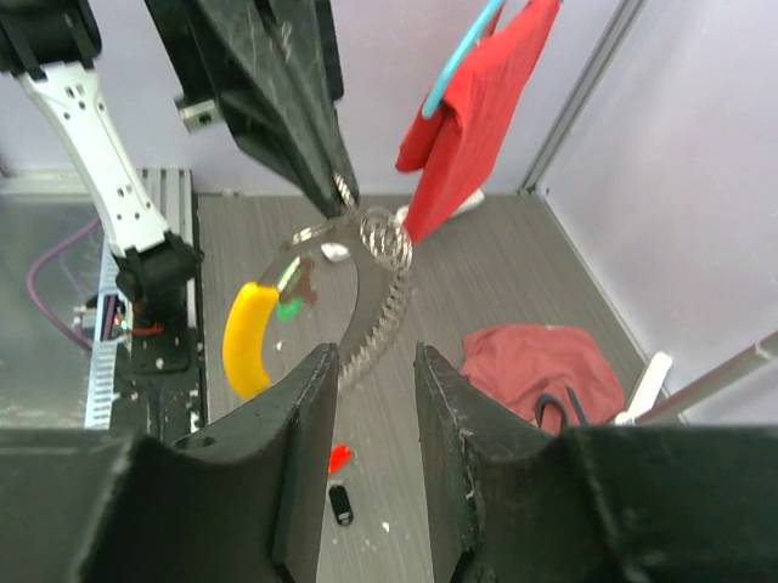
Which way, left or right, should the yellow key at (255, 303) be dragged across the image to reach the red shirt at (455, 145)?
right
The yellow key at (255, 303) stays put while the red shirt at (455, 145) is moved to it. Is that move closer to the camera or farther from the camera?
closer
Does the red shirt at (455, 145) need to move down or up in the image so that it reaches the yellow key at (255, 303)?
down
